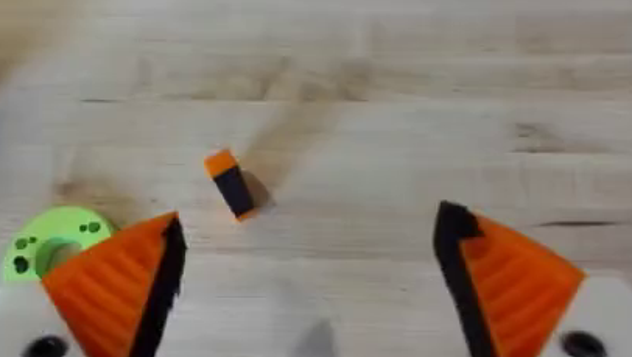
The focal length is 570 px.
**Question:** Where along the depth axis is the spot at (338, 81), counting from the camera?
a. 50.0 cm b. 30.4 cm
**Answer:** a

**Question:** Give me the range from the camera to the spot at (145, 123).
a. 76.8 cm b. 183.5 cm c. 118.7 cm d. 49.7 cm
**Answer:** d

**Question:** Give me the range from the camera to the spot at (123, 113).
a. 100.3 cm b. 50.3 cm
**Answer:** b

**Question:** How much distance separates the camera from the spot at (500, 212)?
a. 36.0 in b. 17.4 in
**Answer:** b

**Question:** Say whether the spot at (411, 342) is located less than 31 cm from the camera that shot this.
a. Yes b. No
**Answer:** b

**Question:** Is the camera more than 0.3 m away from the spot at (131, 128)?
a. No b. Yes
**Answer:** b

